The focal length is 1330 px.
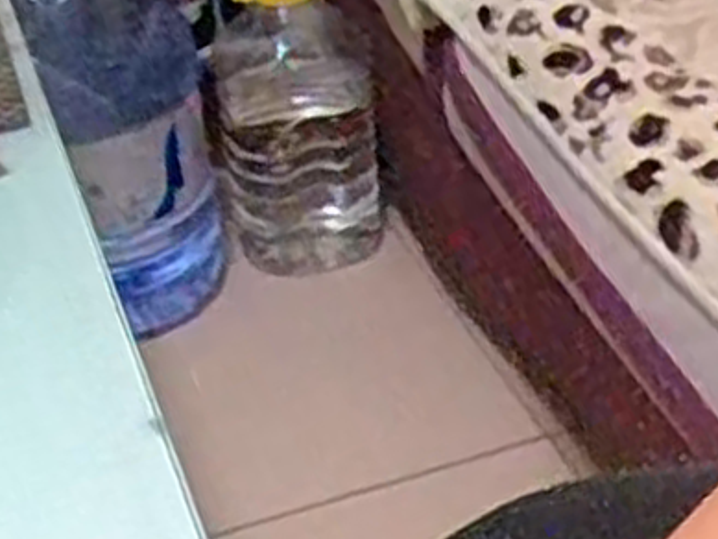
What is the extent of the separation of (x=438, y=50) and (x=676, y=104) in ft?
0.936

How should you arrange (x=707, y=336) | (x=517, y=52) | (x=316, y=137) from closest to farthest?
(x=707, y=336) < (x=517, y=52) < (x=316, y=137)

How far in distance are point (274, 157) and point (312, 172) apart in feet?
0.170

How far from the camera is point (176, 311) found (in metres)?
1.335

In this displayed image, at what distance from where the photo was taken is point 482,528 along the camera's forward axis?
0.425 meters

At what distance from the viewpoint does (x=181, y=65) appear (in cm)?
140.4

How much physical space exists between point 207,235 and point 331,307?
7.41 inches

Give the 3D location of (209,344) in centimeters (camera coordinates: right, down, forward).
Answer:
(-15.5, 7.8, 138.7)

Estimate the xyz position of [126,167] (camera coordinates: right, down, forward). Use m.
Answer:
(-0.211, -0.093, 1.214)

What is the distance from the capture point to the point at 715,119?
0.843 metres

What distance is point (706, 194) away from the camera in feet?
2.554

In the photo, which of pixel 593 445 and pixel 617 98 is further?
pixel 593 445

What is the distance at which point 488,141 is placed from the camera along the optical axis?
1167 millimetres

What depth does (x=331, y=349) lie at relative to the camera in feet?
4.759

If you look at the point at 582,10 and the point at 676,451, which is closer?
the point at 582,10

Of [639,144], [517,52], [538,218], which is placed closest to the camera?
[639,144]

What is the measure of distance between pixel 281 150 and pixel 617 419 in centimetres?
41.9

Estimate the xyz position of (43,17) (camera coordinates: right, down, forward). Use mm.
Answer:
(-286, -228, 1211)

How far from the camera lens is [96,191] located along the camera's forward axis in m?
1.199

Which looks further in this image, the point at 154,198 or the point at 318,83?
the point at 318,83

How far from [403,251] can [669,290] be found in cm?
70.4

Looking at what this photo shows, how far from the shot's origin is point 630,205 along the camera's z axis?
2.599 ft

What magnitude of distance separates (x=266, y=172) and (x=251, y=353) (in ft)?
0.683
